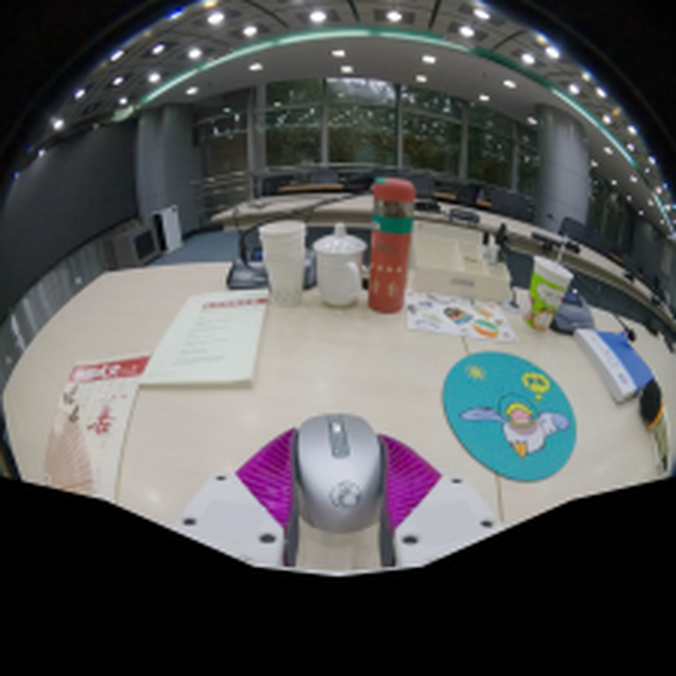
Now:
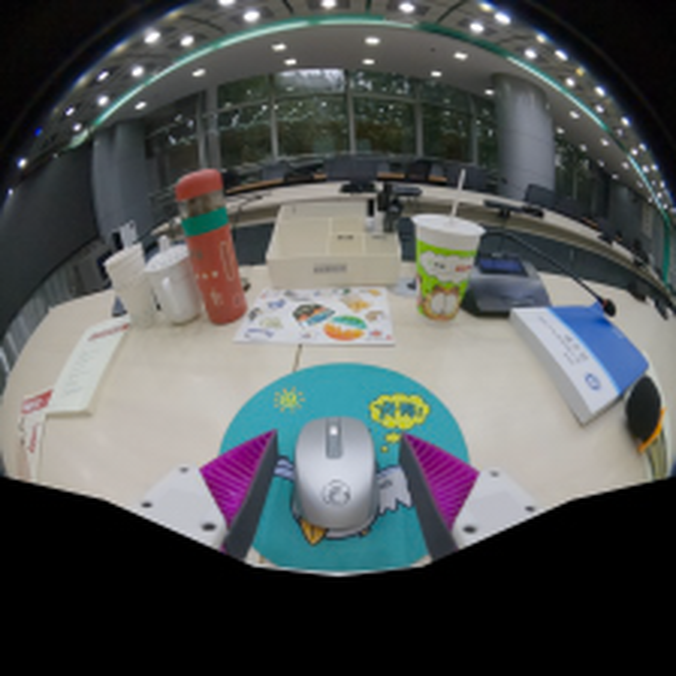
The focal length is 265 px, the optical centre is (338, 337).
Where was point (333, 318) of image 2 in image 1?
[474, 320]
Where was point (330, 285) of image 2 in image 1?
[460, 295]
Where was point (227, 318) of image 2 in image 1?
[392, 308]
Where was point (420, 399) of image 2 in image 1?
[544, 377]
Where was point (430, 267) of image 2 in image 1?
[543, 294]
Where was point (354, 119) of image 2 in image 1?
[402, 133]
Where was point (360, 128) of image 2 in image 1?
[408, 143]
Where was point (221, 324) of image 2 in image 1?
[385, 313]
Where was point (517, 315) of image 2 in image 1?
[579, 333]
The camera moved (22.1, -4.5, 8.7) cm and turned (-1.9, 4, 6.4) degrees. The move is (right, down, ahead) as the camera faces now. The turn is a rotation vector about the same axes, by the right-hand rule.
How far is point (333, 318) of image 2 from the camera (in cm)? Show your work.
Match in image 1: (474, 320)
Lens distortion: too large to triangulate
Estimated depth ≈ 36.8 cm
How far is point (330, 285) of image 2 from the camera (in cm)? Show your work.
Match in image 1: (460, 295)
Lens distortion: too large to triangulate
Estimated depth ≈ 43.7 cm
